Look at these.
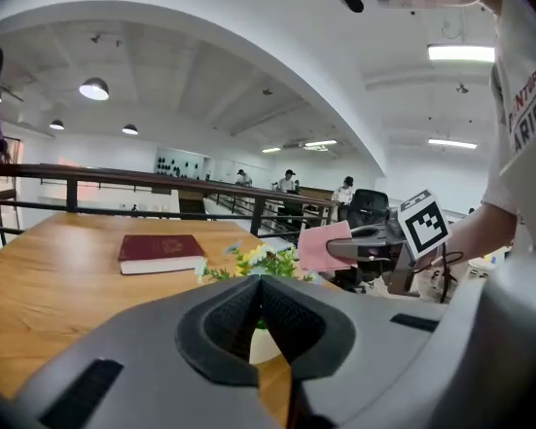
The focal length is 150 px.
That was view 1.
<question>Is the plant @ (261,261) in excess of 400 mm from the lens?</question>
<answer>no</answer>
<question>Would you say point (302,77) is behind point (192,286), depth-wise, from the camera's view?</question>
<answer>yes</answer>
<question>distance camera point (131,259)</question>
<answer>255 mm</answer>
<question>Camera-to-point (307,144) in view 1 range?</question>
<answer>4766 mm</answer>
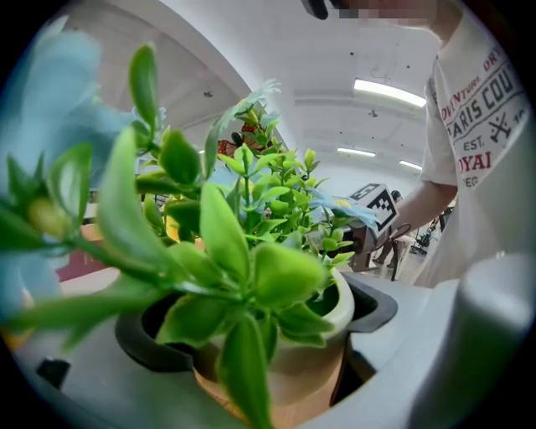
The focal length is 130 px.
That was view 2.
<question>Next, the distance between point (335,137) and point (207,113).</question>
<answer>4031 mm</answer>
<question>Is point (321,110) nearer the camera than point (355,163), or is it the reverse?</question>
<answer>point (321,110)</answer>
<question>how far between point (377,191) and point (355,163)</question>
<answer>5050 mm</answer>
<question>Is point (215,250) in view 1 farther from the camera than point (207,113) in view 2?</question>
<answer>no</answer>
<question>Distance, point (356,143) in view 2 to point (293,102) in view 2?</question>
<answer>2513 mm</answer>
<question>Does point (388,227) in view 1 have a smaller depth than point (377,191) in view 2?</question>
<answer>no</answer>
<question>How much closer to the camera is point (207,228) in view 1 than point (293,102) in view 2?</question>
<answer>1705 mm</answer>
